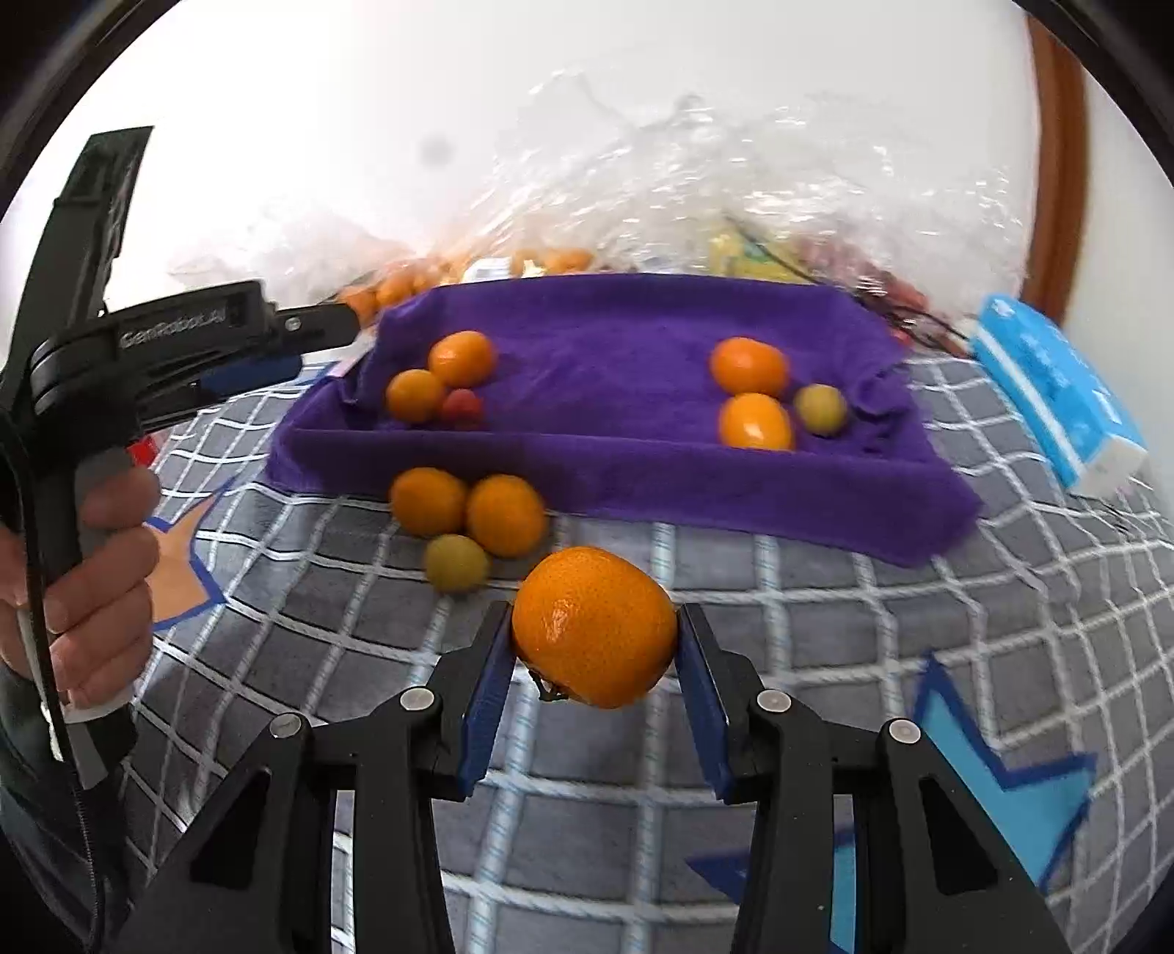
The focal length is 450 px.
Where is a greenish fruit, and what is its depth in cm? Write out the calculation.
Pixel: (457, 562)
Opposite edges: (457, 534), (457, 594)
Apparent span = 594 - 534 = 60 px
True span ≈ 2.3 cm
Depth = focal length * true span / apparent span = 450 * 2.3 / 60 = 17.2 cm
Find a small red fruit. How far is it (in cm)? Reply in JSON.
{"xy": [463, 406], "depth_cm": 23.2}
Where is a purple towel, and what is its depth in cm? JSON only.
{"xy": [624, 329], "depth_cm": 31.5}
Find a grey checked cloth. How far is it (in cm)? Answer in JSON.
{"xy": [808, 661], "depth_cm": 13.8}
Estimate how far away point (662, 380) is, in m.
0.263
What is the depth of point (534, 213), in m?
0.361
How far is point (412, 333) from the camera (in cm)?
30.8
